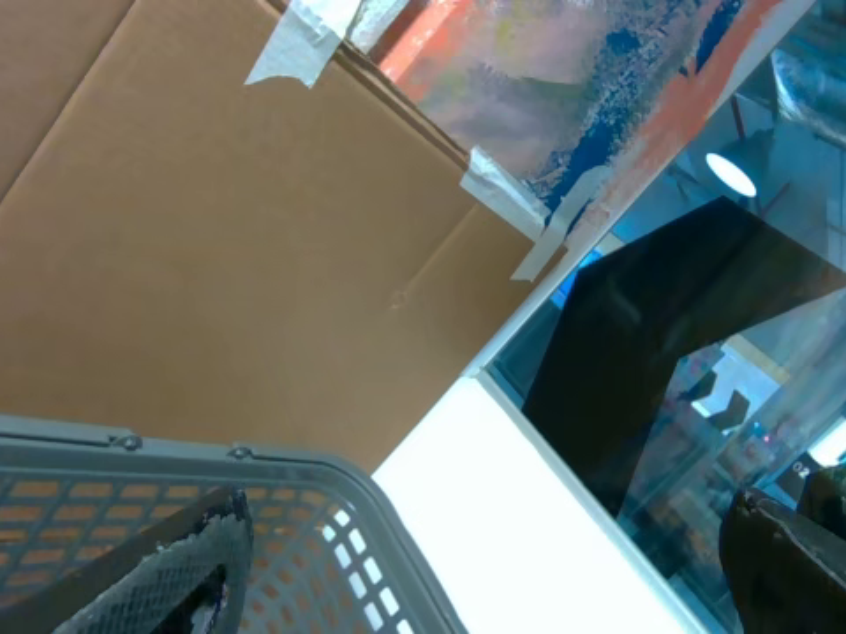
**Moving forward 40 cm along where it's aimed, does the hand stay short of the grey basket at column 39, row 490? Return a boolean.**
False

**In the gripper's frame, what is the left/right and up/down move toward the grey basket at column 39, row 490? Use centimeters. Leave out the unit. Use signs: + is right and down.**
(-30.6, 20.6)

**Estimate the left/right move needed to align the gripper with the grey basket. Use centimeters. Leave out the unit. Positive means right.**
-30.6

